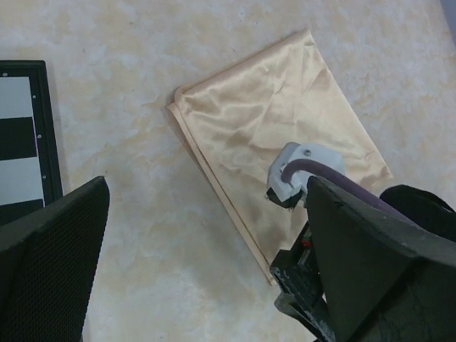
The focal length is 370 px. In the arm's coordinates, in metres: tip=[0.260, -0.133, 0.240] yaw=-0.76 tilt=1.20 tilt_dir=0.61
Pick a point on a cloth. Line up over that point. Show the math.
Cloth: pixel (269, 103)
Where the gripper would land: (100, 219)
Offset right in the picture ≈ 0.199 m
Offset up in the picture ≈ 0.149 m
Picture right, in the arm's axes = (cos(yaw), sin(yaw)) = (cos(-0.76), sin(-0.76)) = (0.725, -0.689)
Picture up, in the arm's axes = (-sin(yaw), cos(yaw)) = (0.689, 0.725)
Move = offset right * picture right + offset up * picture up = 0.199 * (0.725, -0.689) + 0.149 * (0.689, 0.725) = (0.247, -0.029) m
Target = tip + move = (0.260, -0.133) + (0.247, -0.029) = (0.507, -0.162) m
Length of the move = sqrt(0.247^2 + (-0.029)^2) = 0.249 m
Lined up before moving (within 0.02 m)? 0.249 >= 0.02, so no
